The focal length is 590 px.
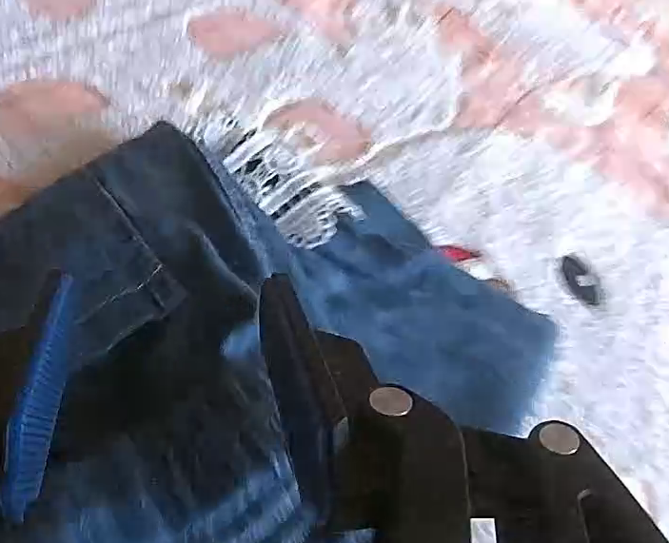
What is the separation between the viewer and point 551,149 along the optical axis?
341mm

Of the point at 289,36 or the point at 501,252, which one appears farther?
the point at 289,36

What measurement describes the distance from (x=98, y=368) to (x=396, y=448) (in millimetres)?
106

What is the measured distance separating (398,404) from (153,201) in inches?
5.20

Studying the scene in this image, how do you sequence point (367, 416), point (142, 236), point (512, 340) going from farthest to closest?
point (512, 340) > point (142, 236) > point (367, 416)

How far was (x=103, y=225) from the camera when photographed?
18.0cm

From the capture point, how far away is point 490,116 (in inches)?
13.45

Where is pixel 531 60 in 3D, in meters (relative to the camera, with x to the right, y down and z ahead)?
(0.154, -0.144, 0.398)

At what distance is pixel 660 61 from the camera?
1.605 feet

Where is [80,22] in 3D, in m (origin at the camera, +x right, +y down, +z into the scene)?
(-0.148, -0.147, 0.299)

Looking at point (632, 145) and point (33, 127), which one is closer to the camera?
point (33, 127)

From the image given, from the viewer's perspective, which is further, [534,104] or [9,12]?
[534,104]

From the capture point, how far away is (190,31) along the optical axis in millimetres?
315

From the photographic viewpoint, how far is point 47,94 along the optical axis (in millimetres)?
257

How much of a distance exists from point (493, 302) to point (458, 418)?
0.05 metres

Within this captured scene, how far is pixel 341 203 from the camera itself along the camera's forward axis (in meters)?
0.22

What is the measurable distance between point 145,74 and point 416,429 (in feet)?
0.87

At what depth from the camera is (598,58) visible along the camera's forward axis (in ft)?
1.43

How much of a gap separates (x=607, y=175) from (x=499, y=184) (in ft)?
0.31

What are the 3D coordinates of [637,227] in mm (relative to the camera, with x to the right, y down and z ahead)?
(188, -15, 325)

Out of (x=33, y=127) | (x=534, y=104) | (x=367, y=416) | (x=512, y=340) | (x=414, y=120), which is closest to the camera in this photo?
(x=367, y=416)

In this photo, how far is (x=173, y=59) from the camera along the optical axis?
29.7 cm

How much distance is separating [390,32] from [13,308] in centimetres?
30.0
